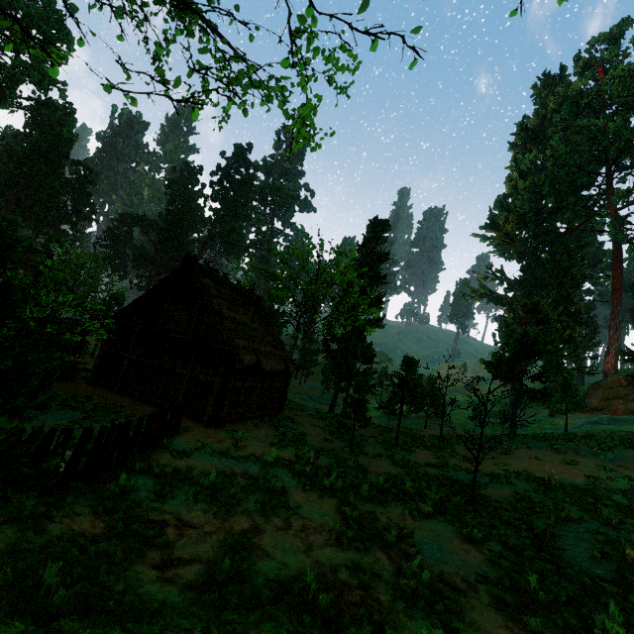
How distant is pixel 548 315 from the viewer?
24.7 m

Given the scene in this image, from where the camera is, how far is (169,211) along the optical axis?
60.2 metres

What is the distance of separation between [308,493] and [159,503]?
4401 millimetres

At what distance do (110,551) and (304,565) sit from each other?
140 inches

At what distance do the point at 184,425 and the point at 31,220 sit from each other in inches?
2379

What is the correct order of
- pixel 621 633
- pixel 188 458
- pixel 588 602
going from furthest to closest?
pixel 188 458
pixel 588 602
pixel 621 633

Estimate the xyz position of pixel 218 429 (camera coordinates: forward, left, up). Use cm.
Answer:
(1461, 454, -518)

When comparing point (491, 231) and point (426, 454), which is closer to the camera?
point (426, 454)

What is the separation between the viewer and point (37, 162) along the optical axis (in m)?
51.5

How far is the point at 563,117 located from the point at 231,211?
59.4 meters

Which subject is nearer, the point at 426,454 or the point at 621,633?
the point at 621,633

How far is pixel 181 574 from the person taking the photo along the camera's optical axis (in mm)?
5281

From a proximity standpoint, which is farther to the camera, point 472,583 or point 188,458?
point 188,458

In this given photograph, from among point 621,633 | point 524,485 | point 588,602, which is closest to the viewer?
point 621,633

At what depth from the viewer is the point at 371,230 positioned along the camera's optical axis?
125ft

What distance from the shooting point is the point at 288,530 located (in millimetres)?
7516

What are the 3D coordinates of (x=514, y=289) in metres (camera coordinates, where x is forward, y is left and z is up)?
(63.84, -39.80, 5.49)

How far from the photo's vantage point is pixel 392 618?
5.49 metres

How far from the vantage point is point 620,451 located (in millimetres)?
20656

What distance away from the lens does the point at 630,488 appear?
1448 centimetres

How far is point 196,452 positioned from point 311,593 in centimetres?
685

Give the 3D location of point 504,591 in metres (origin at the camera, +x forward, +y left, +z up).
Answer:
(6.80, -4.03, -5.90)

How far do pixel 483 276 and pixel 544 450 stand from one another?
51692 millimetres
